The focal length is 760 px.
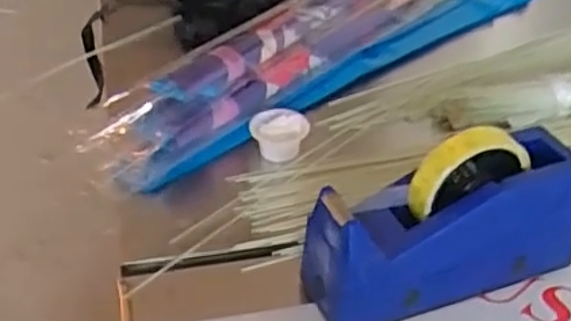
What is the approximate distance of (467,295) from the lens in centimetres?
56.6

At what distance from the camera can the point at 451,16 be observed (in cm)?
91.8

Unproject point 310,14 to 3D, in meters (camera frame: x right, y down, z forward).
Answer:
(0.027, -0.158, 0.833)

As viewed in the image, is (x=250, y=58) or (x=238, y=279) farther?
(x=250, y=58)

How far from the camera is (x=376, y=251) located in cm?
51.8

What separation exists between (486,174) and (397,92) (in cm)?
25.6

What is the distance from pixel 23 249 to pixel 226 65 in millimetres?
733

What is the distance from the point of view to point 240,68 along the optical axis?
72.2 cm

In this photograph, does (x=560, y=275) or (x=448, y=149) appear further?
(x=560, y=275)

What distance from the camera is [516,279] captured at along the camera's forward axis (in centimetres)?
57.9

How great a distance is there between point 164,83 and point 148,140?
0.092 metres

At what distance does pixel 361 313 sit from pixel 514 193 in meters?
0.133

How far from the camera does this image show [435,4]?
94.6 cm

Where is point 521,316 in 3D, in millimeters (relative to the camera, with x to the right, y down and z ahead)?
(173, 114, 562)

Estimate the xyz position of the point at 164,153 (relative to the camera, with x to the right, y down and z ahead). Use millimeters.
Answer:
(-109, -6, 678)

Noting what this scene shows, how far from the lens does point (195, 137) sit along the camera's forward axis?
2.237 feet

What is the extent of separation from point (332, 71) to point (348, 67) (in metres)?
0.021

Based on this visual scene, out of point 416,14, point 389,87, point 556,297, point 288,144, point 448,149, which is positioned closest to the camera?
point 448,149

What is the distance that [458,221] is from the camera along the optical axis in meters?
0.524

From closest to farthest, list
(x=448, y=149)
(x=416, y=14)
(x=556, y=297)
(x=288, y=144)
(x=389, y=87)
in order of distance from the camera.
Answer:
(x=448, y=149) → (x=556, y=297) → (x=288, y=144) → (x=389, y=87) → (x=416, y=14)

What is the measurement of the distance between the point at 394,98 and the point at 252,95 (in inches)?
6.06

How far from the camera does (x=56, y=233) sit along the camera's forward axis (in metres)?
1.265

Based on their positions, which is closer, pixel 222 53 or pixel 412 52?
pixel 222 53
